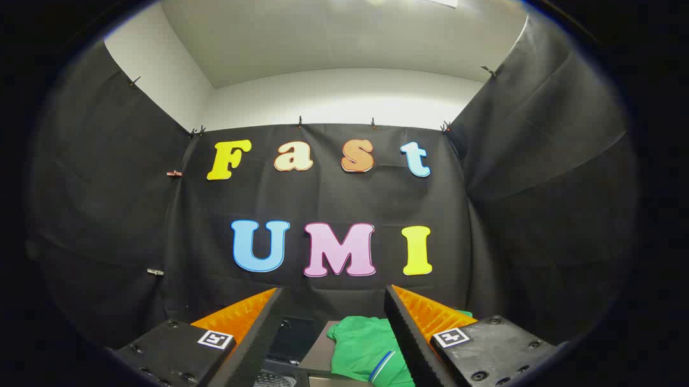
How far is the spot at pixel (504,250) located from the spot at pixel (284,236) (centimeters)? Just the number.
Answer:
116.3
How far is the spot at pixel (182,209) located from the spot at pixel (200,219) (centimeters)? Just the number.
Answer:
17.1
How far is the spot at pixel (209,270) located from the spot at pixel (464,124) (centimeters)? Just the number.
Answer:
186.5
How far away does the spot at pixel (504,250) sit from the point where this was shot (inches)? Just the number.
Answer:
31.5
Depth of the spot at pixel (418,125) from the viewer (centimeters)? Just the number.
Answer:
166.6
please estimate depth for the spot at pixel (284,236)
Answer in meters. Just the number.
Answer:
1.024
